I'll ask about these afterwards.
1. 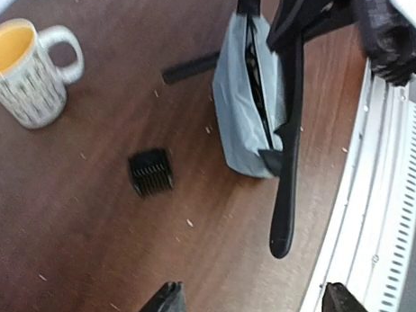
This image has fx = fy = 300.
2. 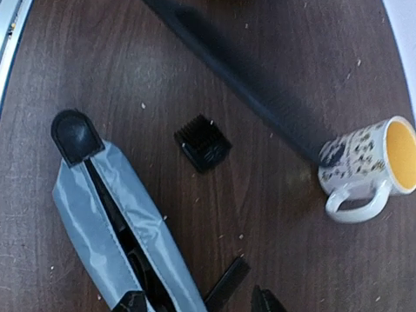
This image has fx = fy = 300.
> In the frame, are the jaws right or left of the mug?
Left
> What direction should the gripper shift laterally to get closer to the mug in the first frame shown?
Left
